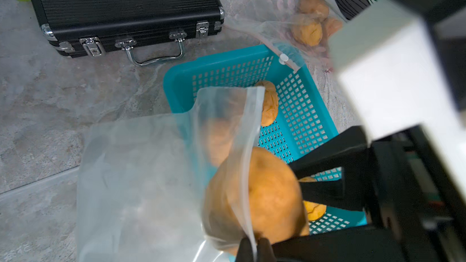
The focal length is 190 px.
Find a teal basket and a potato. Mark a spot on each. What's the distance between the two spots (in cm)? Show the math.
Teal basket: pixel (302, 128), depth ≈ 41.6 cm
Potato: pixel (269, 111), depth ≈ 40.1 cm
Difference across the image ≈ 8.0 cm
Depth difference = 41.6 - 40.1 = 1.5 cm
Straight-line distance = sqrt(difference across the image^2 + depth difference^2) = sqrt(8.0^2 + 1.5^2) = 8.1 cm
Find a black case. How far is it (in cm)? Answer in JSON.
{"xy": [100, 4], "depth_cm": 31.9}
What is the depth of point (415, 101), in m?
0.047
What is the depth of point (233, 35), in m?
0.472
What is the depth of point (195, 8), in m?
0.377
